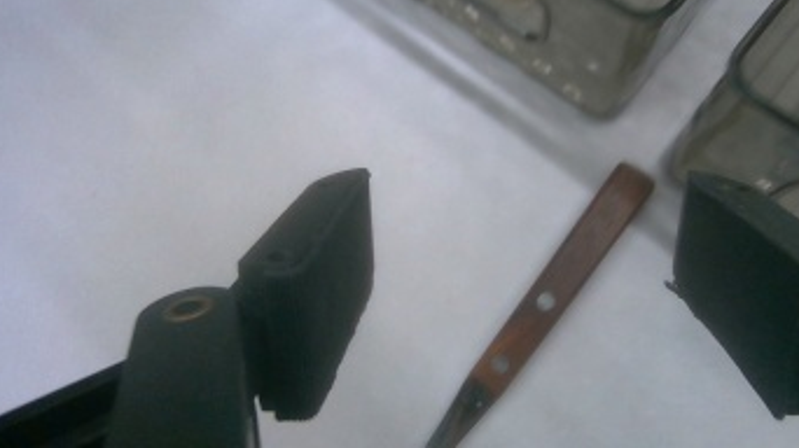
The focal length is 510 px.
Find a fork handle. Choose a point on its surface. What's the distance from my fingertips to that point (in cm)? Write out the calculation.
Where the fingertips would meet: at (518, 197), depth ≈ 11.2 cm
Fork handle: at (568, 274), depth ≈ 18.2 cm
Ahead = object depth - fingertip depth = 18.2 - 11.2 = 7.0 cm
Right of the fingertips ≈ 2.4 cm
Down from the fingertips ≈ 3.1 cm
Straight-line distance = sqrt(ahead^2 + right^2 + down^2) = sqrt(7.0^2 + 2.4^2 + 3.1^2) = 8.0 cm
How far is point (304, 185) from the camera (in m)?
0.209
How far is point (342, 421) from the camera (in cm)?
18.1
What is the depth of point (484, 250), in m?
0.196
